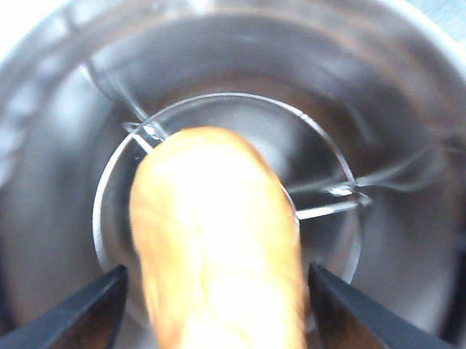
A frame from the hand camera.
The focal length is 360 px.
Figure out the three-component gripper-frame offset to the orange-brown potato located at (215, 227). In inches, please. 0.1 inches left, then 1.0 inches up, then 0.5 inches back
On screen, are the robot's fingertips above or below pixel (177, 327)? above
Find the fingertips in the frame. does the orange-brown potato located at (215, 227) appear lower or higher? higher
